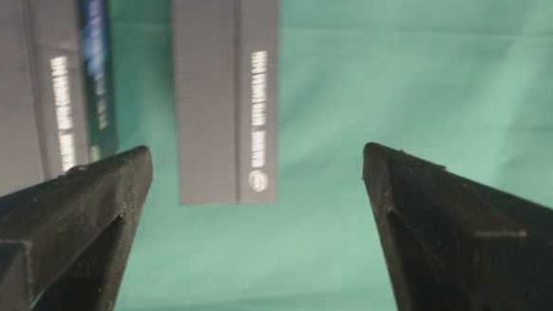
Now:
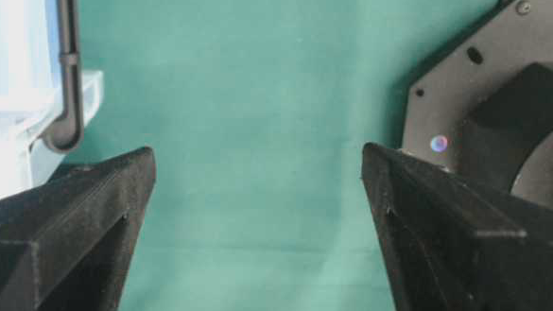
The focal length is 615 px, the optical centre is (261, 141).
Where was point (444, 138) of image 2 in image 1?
out of view
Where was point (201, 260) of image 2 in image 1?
[371, 47]
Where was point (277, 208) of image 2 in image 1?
out of view
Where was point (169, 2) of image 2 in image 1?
out of view
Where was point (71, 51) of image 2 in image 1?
out of view
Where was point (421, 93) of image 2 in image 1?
out of view
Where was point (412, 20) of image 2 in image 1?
out of view
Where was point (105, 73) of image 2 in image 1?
out of view
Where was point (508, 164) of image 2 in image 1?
out of view
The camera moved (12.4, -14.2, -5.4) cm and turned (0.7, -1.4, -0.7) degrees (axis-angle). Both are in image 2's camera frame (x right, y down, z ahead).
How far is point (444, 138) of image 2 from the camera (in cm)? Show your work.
Match in image 1: out of view, so can't triangulate
Depth ≈ 39.8 cm
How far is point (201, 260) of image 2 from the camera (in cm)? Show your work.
Match in image 1: (371, 47)
Lens distortion: small
With the camera's turn undone = (371, 47) rotated by (-0.7, 1.4, 0.7) degrees = (387, 56)
Shift in y = 56 - 260 = -204 px
Pixels from centre = 56 - 141 = -85 px
Depth = (focal length * move down - pixels from centre * move ahead) / shift = (615 * (-14.2) - (-85) * (-5.4)) / (-204) = (-8733 - 459) / (-204) = -9192 / (-204) = 45.1 cm
